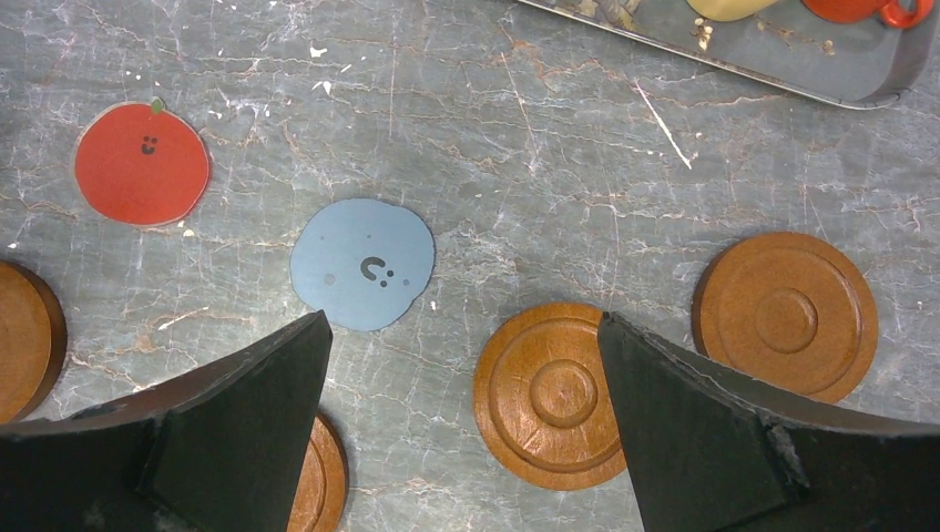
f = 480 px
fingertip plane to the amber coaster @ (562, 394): 0.041 meters
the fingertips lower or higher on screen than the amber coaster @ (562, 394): Higher
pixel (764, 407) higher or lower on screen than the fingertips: Lower
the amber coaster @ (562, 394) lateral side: Right
